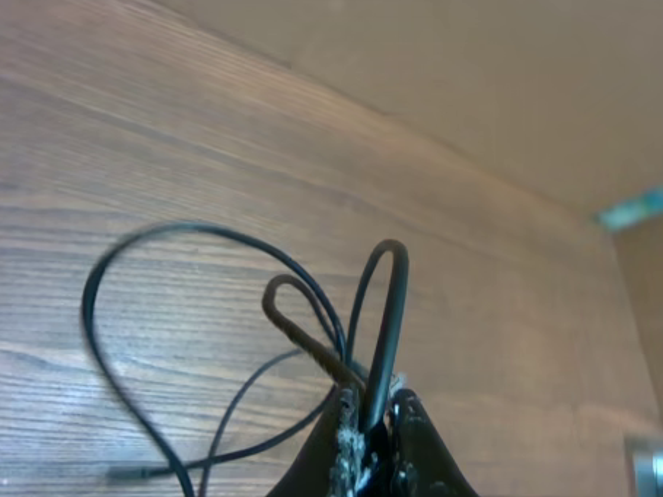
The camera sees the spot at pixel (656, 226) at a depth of 843mm.
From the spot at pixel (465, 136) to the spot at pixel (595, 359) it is 411mm.
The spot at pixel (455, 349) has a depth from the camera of 562mm.
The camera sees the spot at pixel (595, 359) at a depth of 714mm.
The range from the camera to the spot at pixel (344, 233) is 541mm.
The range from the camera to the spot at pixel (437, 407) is 516mm.
